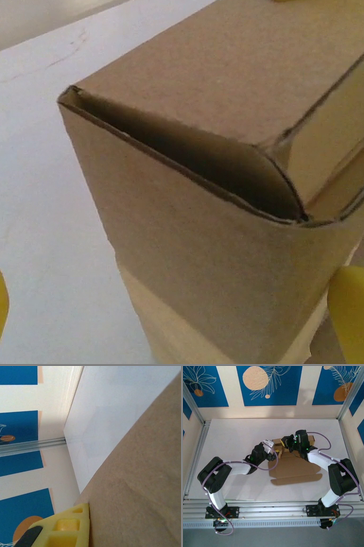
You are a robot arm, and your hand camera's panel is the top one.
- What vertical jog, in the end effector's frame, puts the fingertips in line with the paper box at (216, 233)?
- Up: 1.2 in
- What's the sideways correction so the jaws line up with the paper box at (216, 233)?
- Right: 0.3 in
